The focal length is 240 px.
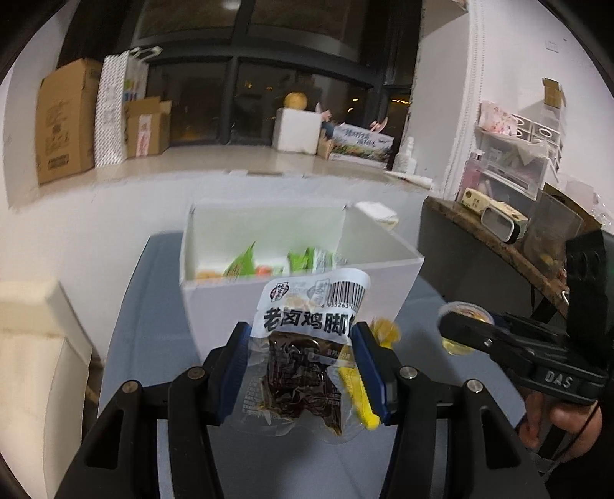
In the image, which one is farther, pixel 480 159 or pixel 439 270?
pixel 439 270

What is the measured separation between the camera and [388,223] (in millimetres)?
530

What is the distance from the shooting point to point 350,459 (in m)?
0.17

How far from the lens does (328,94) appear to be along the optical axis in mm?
915

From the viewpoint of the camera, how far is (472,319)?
0.14 meters

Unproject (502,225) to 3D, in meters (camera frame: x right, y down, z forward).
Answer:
(0.584, -0.118, 0.496)

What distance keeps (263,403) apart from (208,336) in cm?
13.6

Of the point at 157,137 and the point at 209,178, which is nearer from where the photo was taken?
the point at 209,178

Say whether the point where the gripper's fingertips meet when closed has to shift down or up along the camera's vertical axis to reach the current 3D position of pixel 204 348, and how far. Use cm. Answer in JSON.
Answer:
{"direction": "down", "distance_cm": 5.4}

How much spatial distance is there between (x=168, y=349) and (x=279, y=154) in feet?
2.45

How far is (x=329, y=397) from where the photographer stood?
105mm

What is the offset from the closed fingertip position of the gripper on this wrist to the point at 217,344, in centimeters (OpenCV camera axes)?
(-9.0, 4.9, 9.9)

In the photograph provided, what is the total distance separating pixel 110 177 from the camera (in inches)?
15.97

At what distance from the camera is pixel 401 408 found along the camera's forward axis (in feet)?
0.23

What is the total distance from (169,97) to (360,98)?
920 millimetres

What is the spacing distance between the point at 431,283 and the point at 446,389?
117.5cm

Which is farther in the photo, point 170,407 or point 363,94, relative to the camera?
point 363,94

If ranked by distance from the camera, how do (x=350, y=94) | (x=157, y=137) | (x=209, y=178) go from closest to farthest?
(x=209, y=178), (x=157, y=137), (x=350, y=94)

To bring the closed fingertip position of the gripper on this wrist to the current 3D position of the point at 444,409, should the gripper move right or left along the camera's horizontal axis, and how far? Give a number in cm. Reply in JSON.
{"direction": "right", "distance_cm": 5.2}

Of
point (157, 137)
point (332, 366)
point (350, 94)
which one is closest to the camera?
point (332, 366)

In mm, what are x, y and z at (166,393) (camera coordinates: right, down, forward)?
(-55, 52, 74)

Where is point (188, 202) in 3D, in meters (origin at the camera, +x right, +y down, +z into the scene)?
(-0.262, -0.146, 0.484)

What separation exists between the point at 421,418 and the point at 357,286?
0.279ft

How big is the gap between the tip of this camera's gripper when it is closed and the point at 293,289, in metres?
0.02

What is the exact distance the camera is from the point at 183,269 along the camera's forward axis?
19.1 centimetres

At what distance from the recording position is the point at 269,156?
723mm

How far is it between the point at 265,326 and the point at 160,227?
1.627 ft
